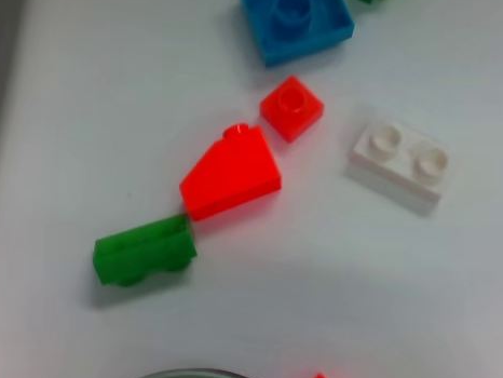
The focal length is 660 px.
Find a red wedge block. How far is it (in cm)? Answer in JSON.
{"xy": [229, 175], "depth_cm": 20.7}
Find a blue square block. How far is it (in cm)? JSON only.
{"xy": [295, 5], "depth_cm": 22.7}
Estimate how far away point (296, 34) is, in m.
0.22
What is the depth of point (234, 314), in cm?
21.0
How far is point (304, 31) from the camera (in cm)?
22.3
